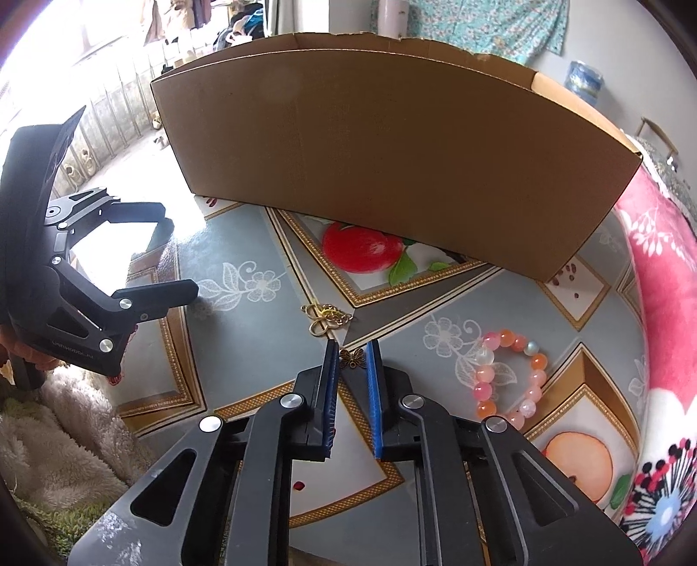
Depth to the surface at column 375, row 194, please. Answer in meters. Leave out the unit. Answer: 0.145
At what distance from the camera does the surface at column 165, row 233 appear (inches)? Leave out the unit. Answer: 6.8
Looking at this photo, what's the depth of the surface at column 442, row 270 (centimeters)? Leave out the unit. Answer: 15.7
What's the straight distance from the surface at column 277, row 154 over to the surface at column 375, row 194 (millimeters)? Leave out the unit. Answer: 62
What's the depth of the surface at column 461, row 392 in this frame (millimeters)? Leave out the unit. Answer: 117
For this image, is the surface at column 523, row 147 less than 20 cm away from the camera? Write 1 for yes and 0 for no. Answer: 1
